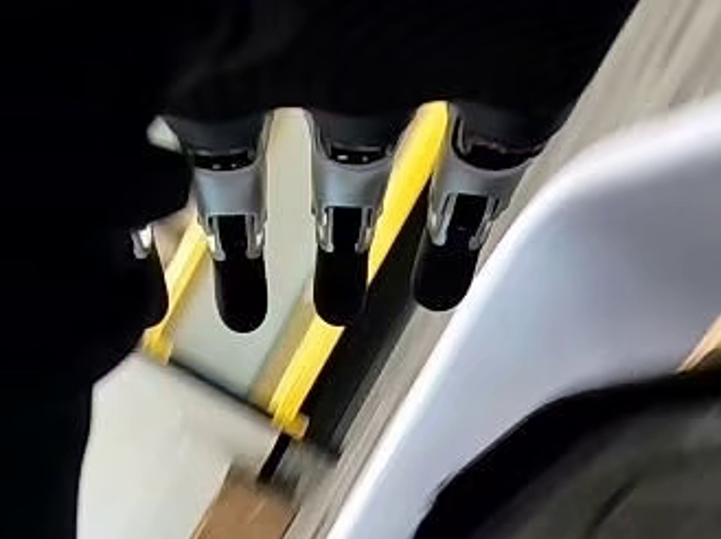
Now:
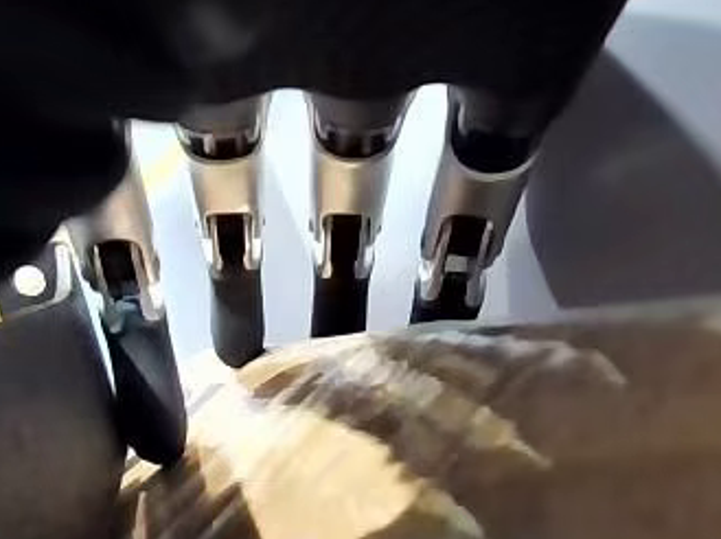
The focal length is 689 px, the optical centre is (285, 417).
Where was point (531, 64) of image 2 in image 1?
on the gripper
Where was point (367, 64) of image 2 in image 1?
on the gripper
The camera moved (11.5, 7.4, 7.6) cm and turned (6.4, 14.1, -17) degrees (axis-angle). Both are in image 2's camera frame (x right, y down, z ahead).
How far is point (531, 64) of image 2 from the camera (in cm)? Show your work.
In image 1: it moves with the camera, so can't triangulate
Estimated depth: about 7.5 cm
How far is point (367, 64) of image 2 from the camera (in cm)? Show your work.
In image 1: it moves with the camera, so can't triangulate
Estimated depth: about 7.1 cm
